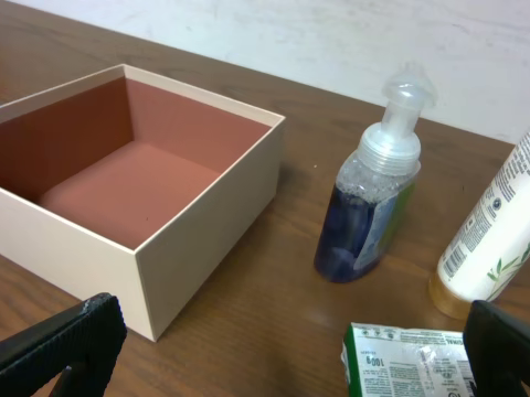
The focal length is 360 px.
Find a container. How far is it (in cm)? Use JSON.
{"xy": [108, 176], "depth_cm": 36.5}
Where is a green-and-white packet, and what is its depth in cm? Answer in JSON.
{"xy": [405, 363], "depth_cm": 22.6}
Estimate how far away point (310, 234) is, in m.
0.342
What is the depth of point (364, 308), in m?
0.285
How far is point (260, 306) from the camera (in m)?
0.274
